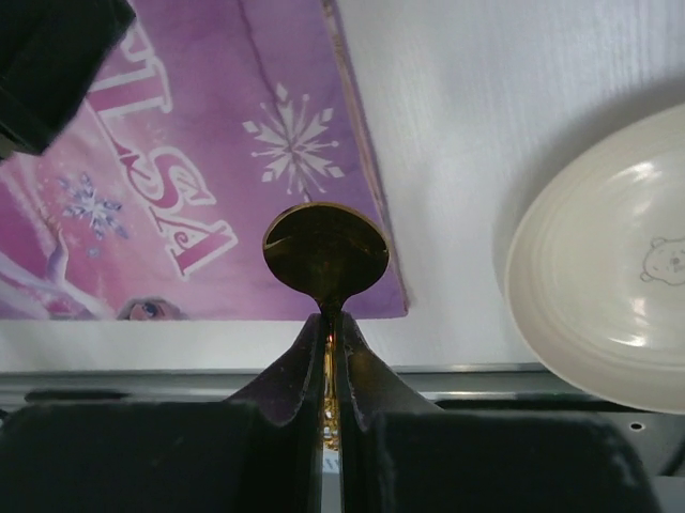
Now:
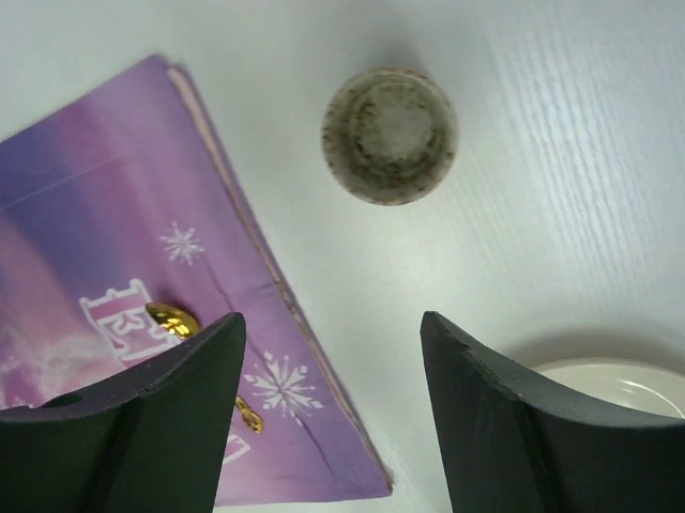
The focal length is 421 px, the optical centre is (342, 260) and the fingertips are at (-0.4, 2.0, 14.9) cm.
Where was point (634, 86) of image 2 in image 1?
out of view
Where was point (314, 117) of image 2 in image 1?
out of view
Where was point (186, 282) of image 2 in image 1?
out of view
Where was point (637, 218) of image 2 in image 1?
out of view
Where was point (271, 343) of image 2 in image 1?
[288, 70]
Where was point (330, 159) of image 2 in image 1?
out of view
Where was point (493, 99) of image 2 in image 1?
out of view
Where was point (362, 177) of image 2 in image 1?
out of view
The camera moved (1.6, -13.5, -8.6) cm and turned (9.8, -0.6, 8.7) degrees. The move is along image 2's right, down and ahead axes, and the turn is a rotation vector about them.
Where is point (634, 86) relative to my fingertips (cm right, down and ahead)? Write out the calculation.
Match in image 1: out of view, so can't triangulate
Depth ≈ 22.3 cm
Right of the camera ≈ 15.7 cm
Down from the camera ≈ -9.4 cm
Offset = (right, down, depth) - fingertips = (15.7, -9.4, 22.3) - (-0.4, 2.0, 14.9) = (16.1, -11.4, 7.4) cm
Between the fingers? no
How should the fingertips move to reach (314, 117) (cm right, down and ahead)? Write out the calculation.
Match in image 1: out of view, so can't triangulate
Depth ≈ 27.0 cm
Right of the camera = (x - centre x) × depth / focal length = (314 - 342) × 27.0 / 421 = -1.8 cm
Down from the camera = (y - centre y) × depth / focal length = (117 - 260) × 27.0 / 421 = -9.2 cm
Offset = (right, down, depth) - fingertips = (-1.8, -9.2, 27.0) - (-0.4, 2.0, 14.9) = (-1.4, -11.2, 12.1) cm
Between the fingers? no
